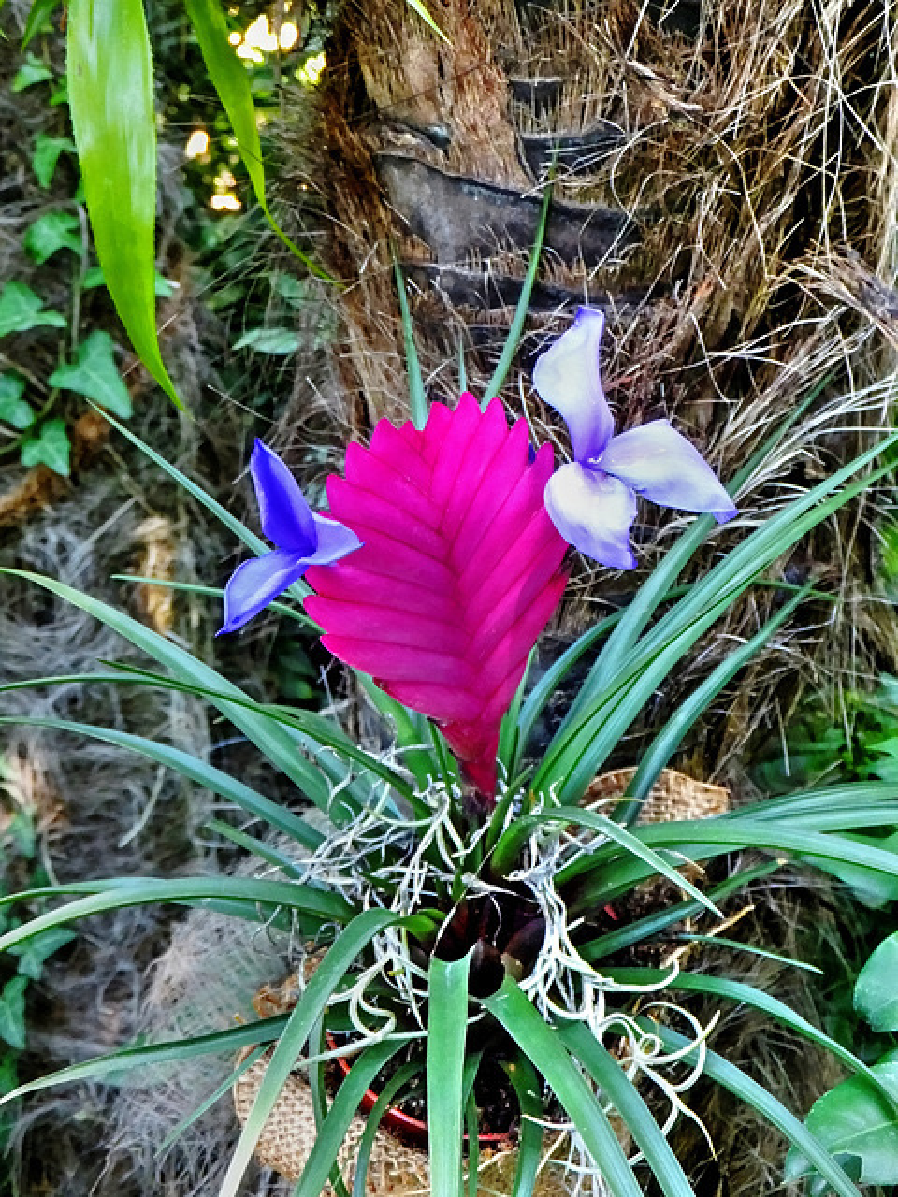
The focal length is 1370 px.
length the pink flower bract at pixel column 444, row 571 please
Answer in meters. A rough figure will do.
It's 0.12 m long.

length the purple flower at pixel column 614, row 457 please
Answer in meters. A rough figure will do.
It's 0.07 m long.

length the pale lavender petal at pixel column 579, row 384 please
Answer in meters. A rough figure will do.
It's 0.04 m long.

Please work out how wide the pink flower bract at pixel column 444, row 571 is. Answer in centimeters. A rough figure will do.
I'd estimate 8 cm.

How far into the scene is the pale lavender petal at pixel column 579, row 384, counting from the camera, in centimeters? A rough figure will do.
Around 39 cm.

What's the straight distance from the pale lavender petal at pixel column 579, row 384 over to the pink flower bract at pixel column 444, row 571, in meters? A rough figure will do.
0.07 m

